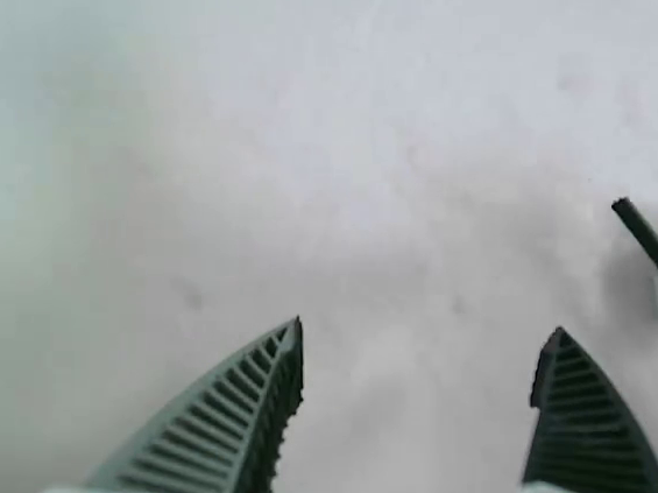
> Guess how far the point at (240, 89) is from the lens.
It's about 7 inches away.
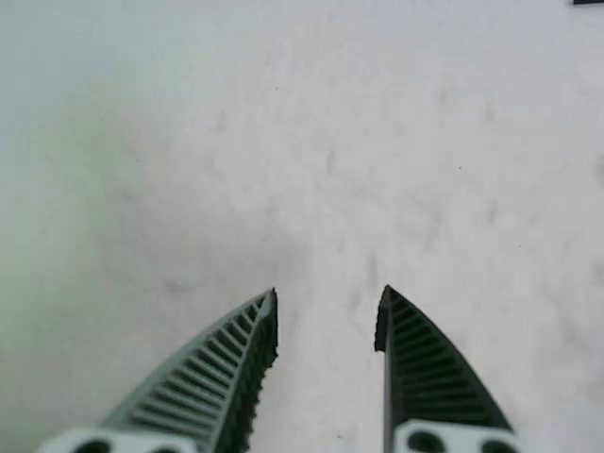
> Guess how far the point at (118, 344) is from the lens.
It's about 7 inches away.
